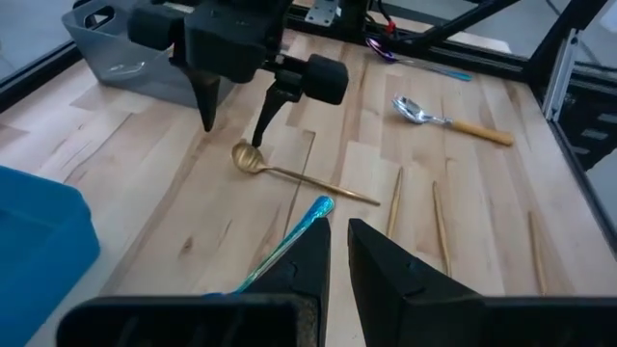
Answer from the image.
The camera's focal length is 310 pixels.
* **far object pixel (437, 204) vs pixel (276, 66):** Pixel (437, 204)
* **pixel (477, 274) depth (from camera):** 30.9cm
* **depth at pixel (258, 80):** 47.6cm
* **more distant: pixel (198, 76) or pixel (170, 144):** Pixel (170, 144)
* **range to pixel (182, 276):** 26.9cm
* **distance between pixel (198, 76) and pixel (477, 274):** 32.8cm
